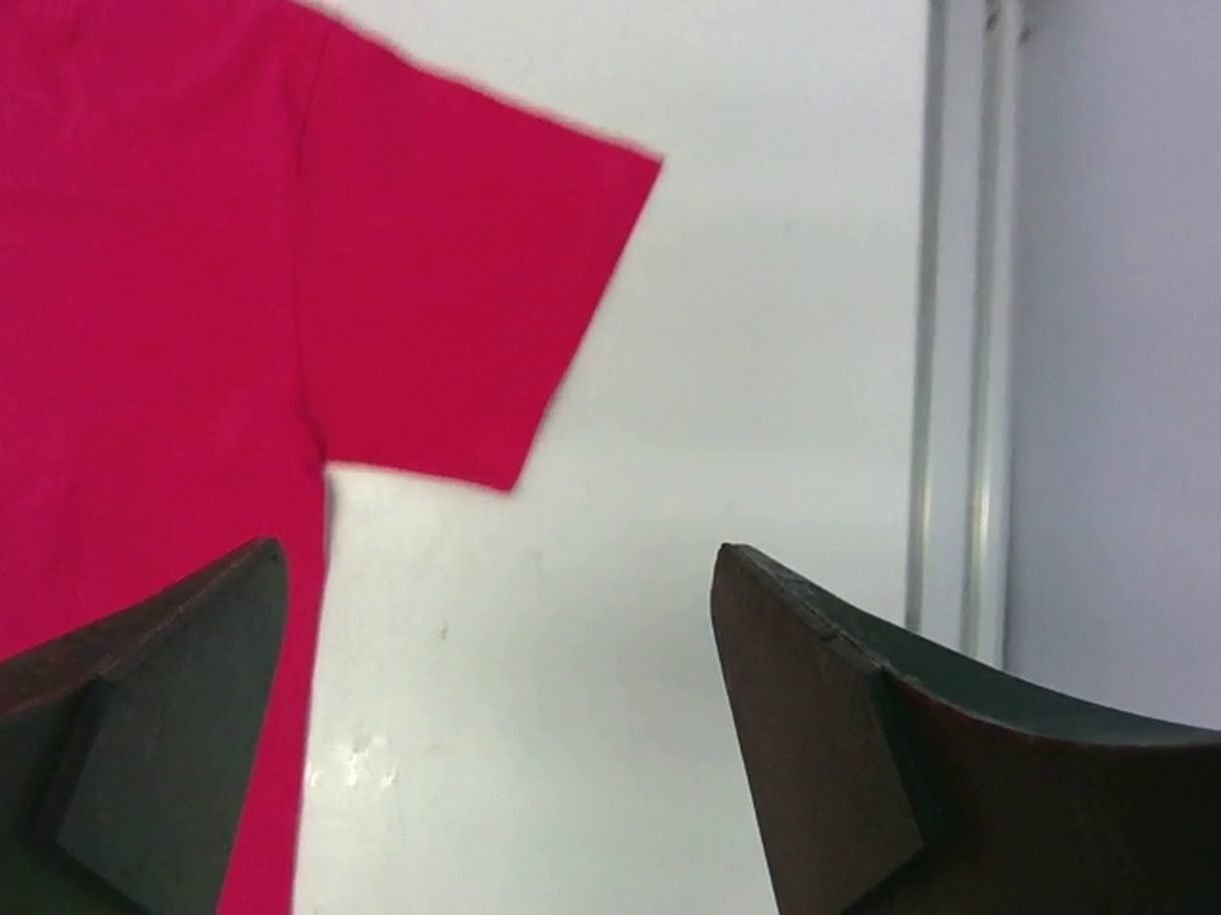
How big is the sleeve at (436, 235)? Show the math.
Physical size ≈ 19.4 cm
Edges: (340, 460), (495, 99)
Apparent size = √((495 − 340)² + (460 − 99)²) = 393 px
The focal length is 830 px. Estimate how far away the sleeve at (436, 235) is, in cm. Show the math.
Depth = focal length × physical size ÷ apparent size = 830 × 19.4 ÷ 393 = 41.0 cm
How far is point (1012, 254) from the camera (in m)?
0.43
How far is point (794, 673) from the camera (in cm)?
10.6
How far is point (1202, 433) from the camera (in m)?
0.33
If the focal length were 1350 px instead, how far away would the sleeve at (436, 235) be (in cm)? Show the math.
Depth = focal length × physical size ÷ apparent size = 1350 × 19.4 ÷ 393 = 66.6 cm
